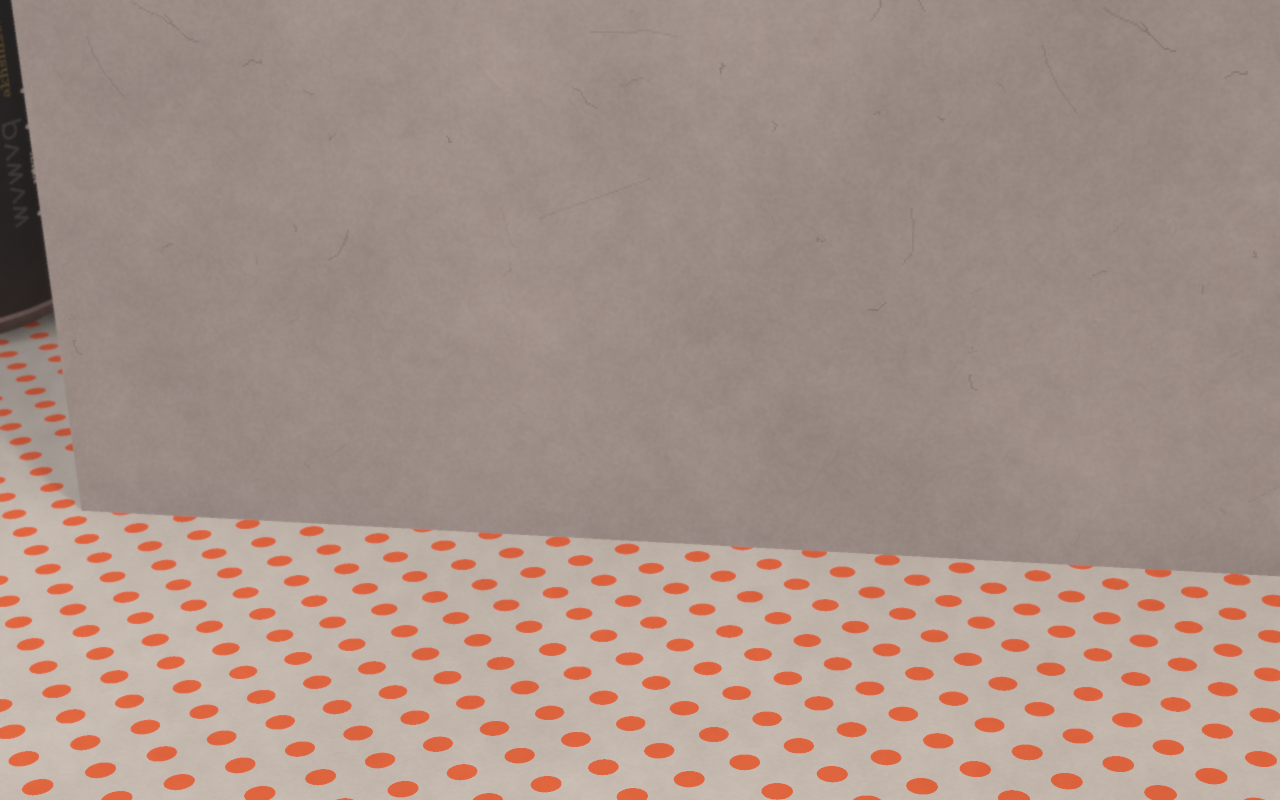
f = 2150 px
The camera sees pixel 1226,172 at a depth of 31cm.
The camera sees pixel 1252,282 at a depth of 32cm.
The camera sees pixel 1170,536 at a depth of 33cm.
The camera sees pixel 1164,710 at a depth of 30cm.
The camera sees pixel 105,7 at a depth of 34cm.
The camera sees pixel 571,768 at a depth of 29cm.
